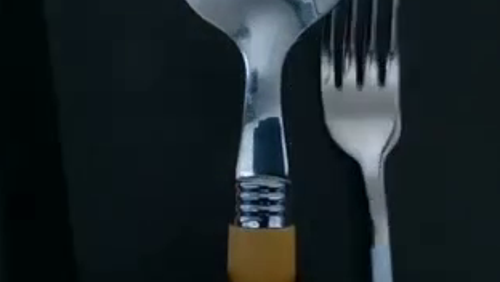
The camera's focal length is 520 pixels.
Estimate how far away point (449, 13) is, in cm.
15.3
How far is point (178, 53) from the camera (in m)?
0.152
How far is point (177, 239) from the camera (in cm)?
14.6
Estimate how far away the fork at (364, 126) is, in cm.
15.2
